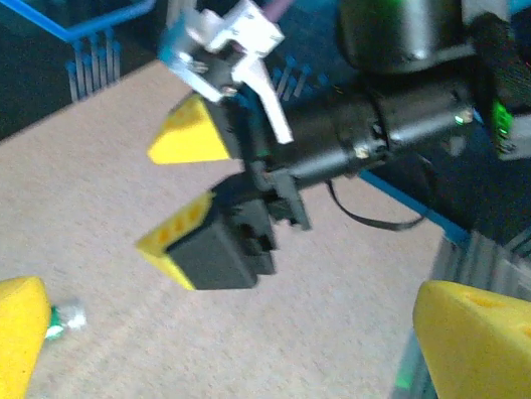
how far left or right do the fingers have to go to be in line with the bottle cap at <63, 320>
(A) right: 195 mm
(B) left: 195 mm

(B) left: 195 mm

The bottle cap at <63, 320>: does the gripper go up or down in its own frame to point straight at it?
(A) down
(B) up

(A) down

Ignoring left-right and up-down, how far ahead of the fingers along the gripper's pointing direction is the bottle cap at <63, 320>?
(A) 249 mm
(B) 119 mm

(A) 249 mm

